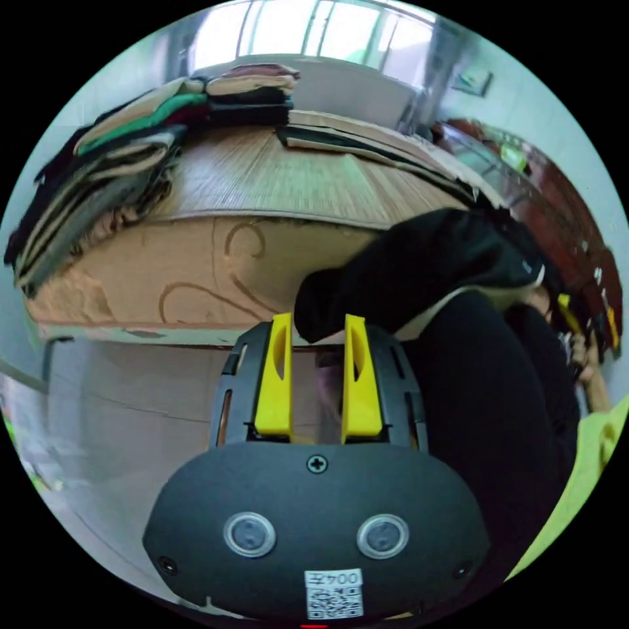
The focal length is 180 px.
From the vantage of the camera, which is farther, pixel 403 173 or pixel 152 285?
pixel 403 173

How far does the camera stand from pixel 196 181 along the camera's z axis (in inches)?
8.82

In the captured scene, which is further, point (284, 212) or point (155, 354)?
point (155, 354)

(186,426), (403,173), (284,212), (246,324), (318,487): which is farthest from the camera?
(186,426)

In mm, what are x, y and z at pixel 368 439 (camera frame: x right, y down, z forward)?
(20, 46, 62)

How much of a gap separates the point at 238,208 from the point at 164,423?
0.84m

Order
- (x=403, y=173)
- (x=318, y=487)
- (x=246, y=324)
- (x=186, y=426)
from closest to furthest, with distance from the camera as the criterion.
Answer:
(x=318, y=487), (x=246, y=324), (x=403, y=173), (x=186, y=426)

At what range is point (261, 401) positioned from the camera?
0.07 m

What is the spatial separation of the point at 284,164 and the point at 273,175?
74mm

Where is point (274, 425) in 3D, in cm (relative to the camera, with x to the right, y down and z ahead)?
(-1.6, 3.9, 6.2)

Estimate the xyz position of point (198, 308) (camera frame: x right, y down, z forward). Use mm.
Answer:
(-187, -20, 256)

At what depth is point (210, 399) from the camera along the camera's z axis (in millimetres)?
647

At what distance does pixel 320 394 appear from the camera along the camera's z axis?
2.505 ft

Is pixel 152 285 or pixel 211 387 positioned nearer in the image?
pixel 152 285

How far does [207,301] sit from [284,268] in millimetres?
129

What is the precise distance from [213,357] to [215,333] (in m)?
0.51

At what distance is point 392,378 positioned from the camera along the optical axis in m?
0.08

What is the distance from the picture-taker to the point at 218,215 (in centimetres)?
19.0

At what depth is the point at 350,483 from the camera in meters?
0.04

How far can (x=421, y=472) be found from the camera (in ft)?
0.14

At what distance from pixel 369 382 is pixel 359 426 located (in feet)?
0.07

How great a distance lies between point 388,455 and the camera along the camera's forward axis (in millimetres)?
48

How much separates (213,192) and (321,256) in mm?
196
